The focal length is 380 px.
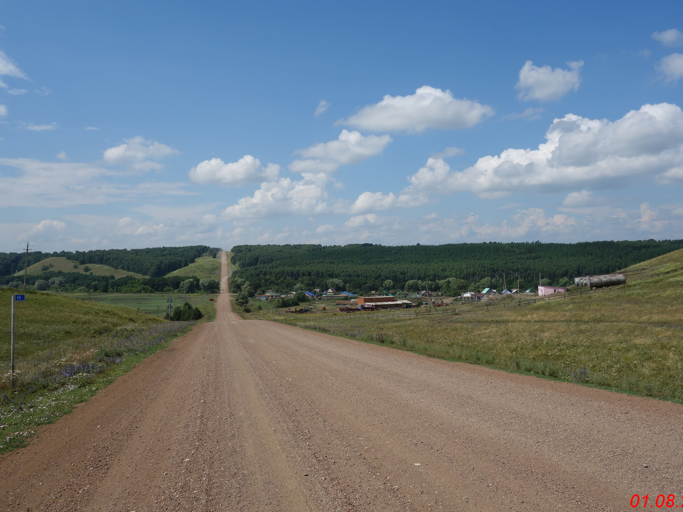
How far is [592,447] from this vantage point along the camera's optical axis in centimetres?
650

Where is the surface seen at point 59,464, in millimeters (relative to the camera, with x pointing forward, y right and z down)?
(6483, -4816, 3555)

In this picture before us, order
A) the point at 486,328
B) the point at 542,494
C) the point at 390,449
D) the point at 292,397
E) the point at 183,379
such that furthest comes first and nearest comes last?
the point at 486,328, the point at 183,379, the point at 292,397, the point at 390,449, the point at 542,494

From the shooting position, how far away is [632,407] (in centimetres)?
878

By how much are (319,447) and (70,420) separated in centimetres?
647

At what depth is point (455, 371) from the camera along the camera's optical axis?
1345cm

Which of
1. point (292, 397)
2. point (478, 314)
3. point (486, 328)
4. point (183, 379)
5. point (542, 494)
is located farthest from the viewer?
point (478, 314)

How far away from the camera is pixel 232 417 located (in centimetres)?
873

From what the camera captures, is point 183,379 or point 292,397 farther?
point 183,379

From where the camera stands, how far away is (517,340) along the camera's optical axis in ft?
67.9

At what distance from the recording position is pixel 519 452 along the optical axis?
21.0ft

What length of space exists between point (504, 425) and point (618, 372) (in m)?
8.02

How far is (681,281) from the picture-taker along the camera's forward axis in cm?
4478

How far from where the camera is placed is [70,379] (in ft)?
44.3

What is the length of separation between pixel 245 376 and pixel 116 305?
52.7m

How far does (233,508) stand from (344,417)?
3.87 metres

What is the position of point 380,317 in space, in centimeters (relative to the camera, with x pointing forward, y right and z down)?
(5884, 591, 946)

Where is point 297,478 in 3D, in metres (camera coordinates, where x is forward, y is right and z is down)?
(5.71, -0.66, 3.32)

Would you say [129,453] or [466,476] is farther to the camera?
[129,453]

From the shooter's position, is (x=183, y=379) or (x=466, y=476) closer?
(x=466, y=476)

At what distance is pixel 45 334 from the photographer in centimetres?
2687

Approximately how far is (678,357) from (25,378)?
77.7 ft

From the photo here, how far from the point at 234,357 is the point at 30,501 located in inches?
510
